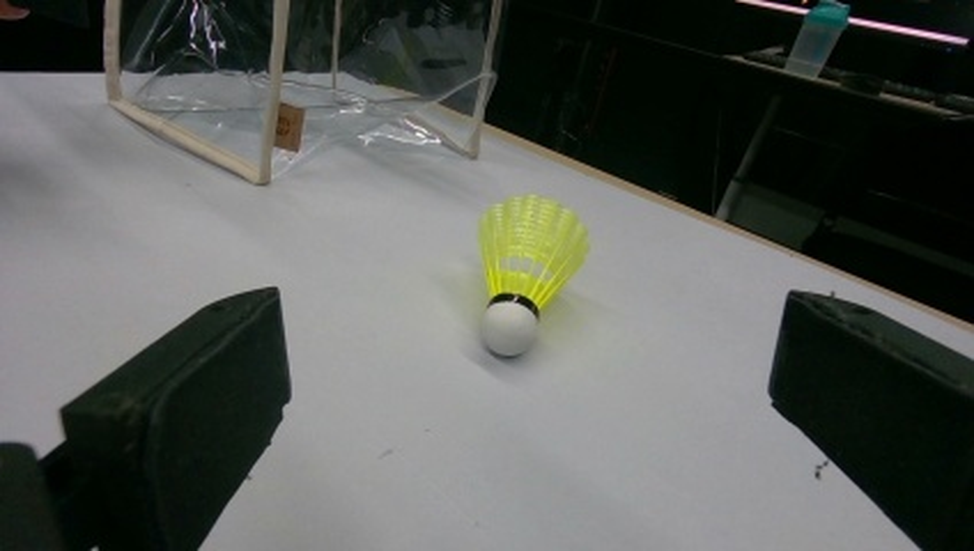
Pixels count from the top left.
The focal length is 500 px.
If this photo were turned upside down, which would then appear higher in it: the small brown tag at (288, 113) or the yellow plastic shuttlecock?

the yellow plastic shuttlecock

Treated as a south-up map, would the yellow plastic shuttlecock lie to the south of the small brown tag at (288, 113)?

no

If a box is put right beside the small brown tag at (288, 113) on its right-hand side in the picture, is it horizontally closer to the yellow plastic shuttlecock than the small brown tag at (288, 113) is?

yes

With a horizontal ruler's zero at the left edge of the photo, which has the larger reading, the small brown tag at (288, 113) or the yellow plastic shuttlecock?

the yellow plastic shuttlecock

